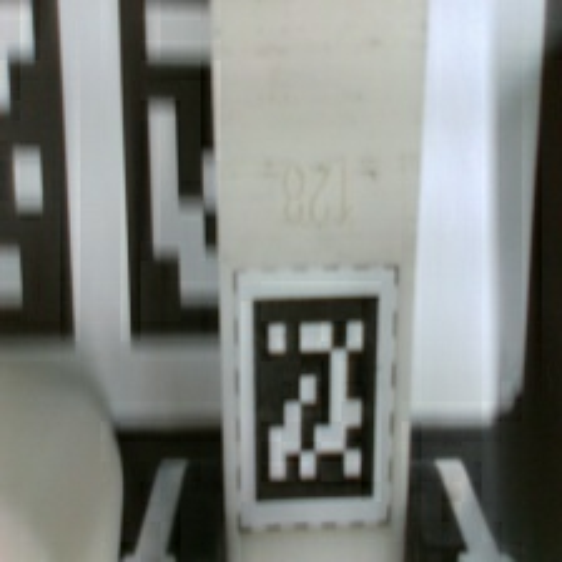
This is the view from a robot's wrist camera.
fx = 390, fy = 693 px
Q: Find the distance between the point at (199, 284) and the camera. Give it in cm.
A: 9.7 cm, roughly.
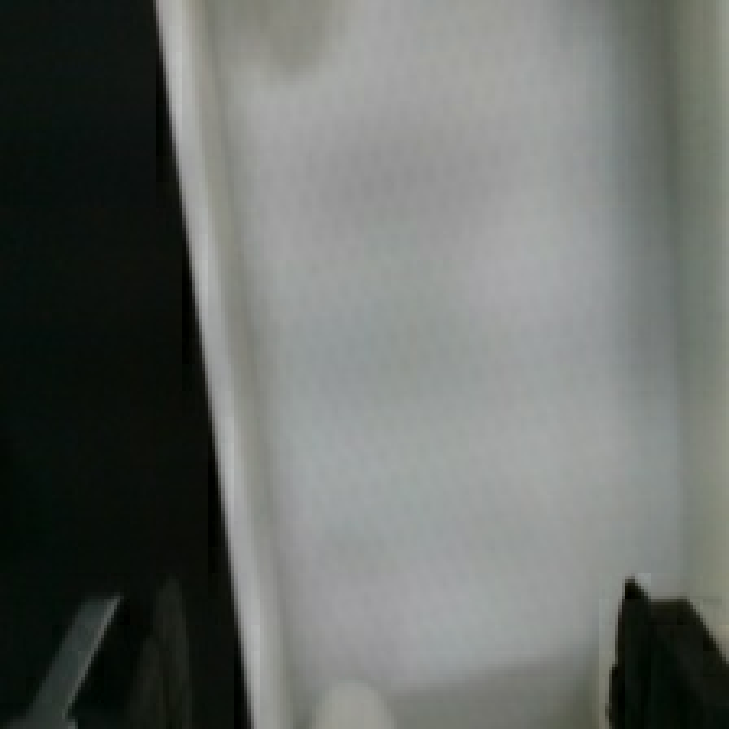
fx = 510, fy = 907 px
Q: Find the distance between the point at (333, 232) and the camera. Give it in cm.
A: 17.2 cm, roughly.
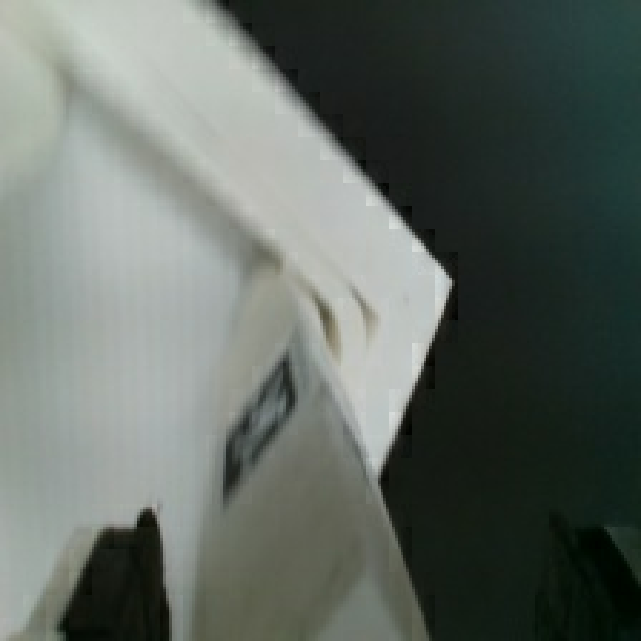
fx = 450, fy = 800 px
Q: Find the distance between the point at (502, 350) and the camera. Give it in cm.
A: 20.2 cm, roughly.
